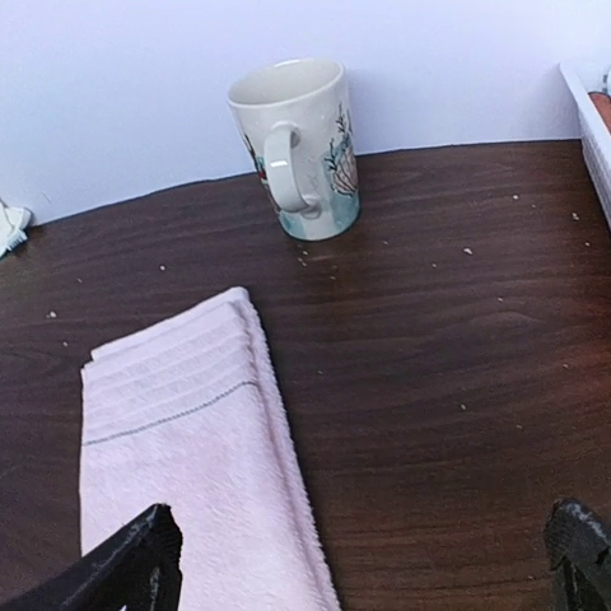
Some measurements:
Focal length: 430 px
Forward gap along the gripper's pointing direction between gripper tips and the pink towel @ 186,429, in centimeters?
14.2cm
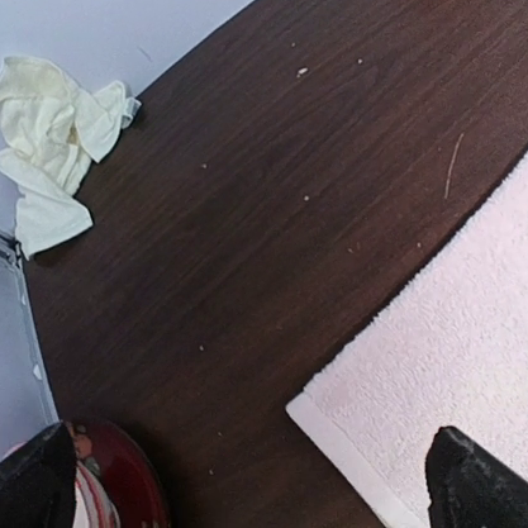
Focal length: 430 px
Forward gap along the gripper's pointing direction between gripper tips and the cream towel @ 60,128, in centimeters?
37.2cm
